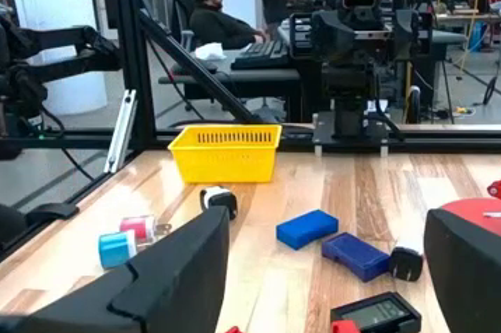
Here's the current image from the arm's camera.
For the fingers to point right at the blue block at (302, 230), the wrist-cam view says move down.
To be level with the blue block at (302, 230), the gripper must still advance 32.9 centimetres.
